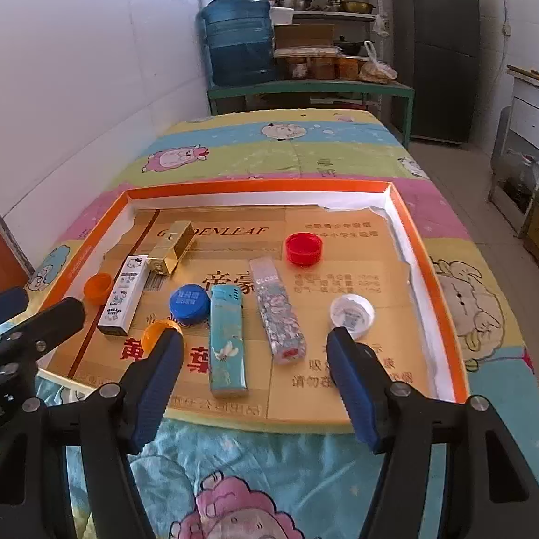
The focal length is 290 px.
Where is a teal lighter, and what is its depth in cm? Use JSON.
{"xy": [227, 381], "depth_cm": 15.5}
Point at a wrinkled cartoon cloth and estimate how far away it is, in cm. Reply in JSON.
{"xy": [207, 483], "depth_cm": 12.0}
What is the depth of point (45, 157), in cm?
28.6
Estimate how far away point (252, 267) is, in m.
0.209
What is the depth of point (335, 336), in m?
0.109
